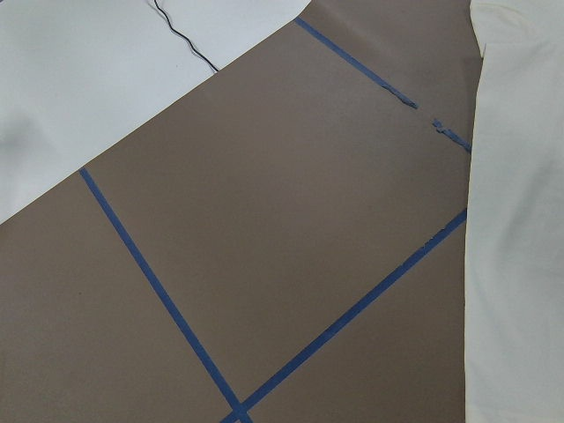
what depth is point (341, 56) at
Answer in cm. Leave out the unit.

60.3

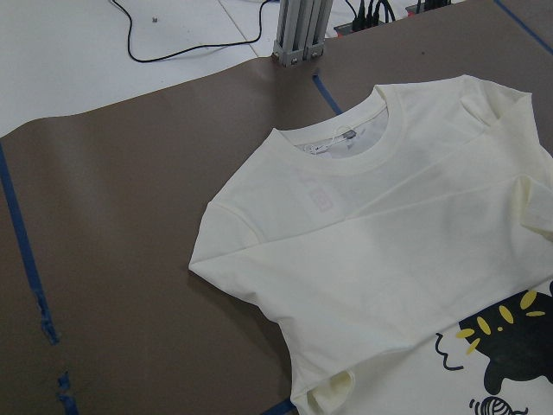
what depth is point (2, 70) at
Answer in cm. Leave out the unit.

64.7

